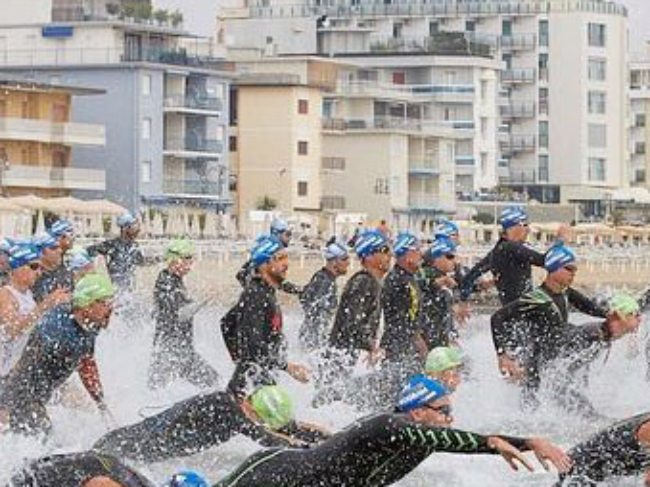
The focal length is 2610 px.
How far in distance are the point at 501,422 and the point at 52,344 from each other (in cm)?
666

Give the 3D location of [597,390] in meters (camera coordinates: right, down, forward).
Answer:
(2.57, 1.39, 24.70)

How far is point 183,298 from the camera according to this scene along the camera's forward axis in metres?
21.7

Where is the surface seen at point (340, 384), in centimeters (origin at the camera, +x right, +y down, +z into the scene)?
(12, 111, 2050)

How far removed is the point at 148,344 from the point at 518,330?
20.9ft

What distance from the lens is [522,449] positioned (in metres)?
13.7

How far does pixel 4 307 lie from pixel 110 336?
7.86 m

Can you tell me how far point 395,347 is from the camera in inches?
816

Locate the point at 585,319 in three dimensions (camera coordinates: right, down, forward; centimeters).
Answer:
(446, 129, 4466)

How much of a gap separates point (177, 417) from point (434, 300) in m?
6.62

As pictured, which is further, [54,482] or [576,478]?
[576,478]

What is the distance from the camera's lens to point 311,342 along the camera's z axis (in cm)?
2398

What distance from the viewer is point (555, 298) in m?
21.2

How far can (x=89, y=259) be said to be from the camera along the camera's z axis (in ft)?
76.6

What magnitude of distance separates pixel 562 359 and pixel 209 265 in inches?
1783

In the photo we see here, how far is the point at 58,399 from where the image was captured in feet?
55.8

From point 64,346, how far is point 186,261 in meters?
6.66

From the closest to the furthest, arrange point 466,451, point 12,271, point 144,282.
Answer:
point 466,451, point 12,271, point 144,282

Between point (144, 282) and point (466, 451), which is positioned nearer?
point (466, 451)

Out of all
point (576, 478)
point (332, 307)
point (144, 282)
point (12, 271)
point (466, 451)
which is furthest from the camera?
point (144, 282)

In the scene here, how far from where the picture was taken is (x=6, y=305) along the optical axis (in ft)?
62.5

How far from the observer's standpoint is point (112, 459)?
44.8ft

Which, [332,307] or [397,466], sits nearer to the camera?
[397,466]
